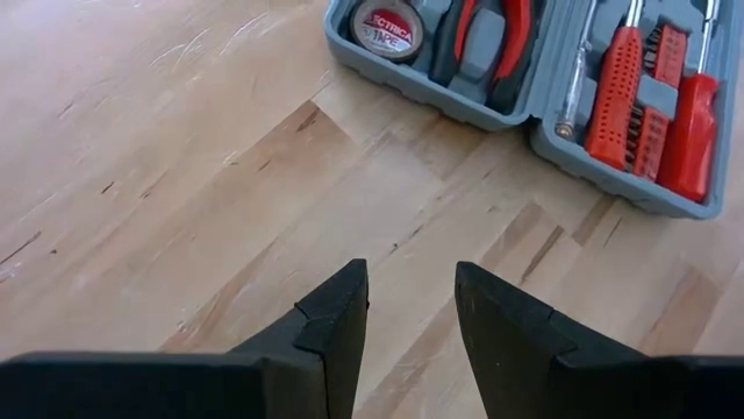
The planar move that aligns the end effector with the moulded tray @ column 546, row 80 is 9cm right and 5cm up.
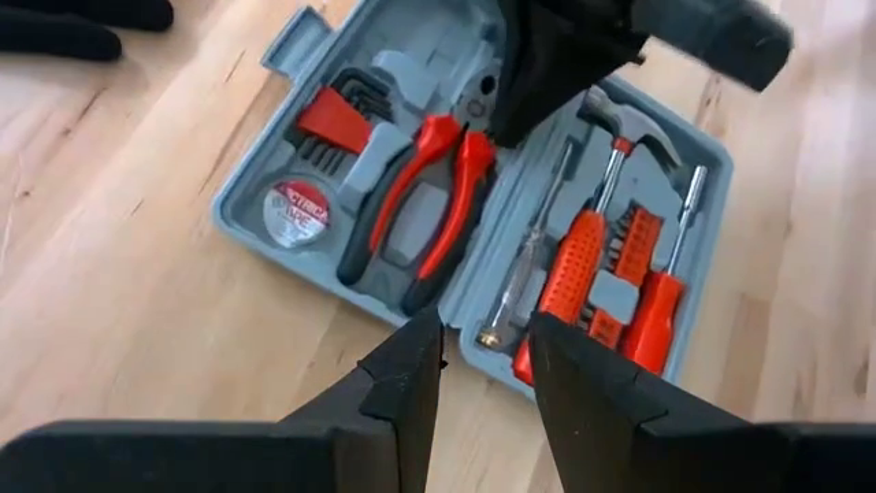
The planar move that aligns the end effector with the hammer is 10cm right and 3cm up.
